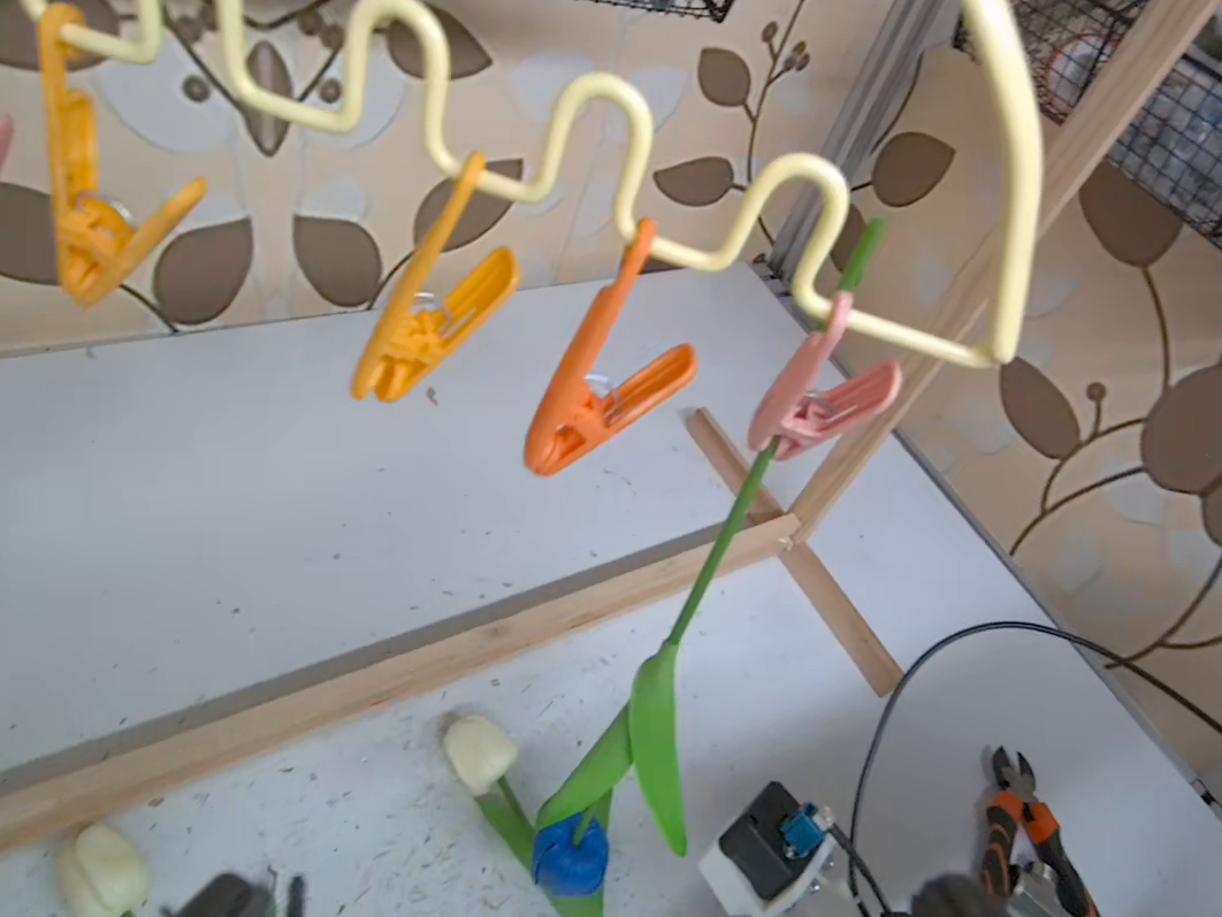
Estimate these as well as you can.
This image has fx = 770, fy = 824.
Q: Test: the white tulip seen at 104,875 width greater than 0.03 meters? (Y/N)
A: Y
